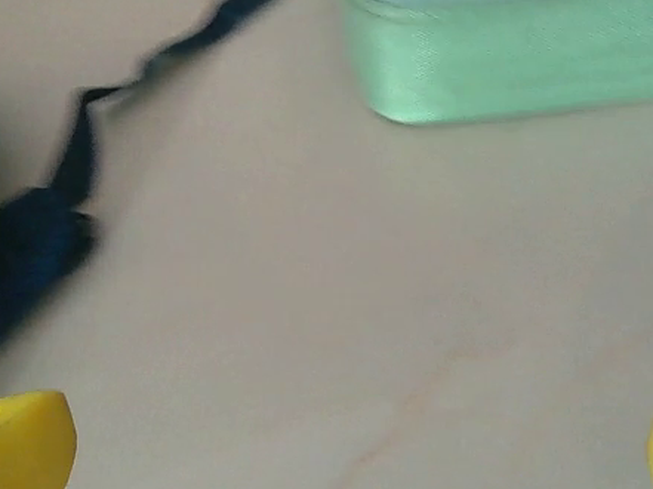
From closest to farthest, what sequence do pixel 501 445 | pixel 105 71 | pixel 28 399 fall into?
1. pixel 28 399
2. pixel 501 445
3. pixel 105 71

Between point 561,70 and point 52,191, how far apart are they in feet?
0.845

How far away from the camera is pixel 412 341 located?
0.832ft

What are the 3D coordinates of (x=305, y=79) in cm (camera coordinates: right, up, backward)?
(-1.2, 9.7, -33.8)

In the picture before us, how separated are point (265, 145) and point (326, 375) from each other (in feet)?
0.434

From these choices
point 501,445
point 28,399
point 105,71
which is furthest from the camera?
point 105,71

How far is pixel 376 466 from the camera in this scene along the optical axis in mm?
232

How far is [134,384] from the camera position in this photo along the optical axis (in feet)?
0.869

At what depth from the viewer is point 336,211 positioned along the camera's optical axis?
0.291 m

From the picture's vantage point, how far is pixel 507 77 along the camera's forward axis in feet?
0.910

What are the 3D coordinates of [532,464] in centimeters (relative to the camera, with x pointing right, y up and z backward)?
(7.9, -8.4, -22.3)

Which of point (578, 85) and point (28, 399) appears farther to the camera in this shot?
point (578, 85)

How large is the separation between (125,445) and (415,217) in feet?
0.538

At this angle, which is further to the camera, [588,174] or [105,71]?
[105,71]

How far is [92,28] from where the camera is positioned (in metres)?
0.391

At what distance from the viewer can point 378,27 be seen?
266 millimetres

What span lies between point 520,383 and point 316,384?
8.5 cm

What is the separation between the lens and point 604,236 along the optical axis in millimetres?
262

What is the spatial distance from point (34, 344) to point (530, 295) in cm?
23.1

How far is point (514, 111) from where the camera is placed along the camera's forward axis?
0.978 ft

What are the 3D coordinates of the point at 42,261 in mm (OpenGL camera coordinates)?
(-134, -8, -280)

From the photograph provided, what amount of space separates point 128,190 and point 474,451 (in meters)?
0.218
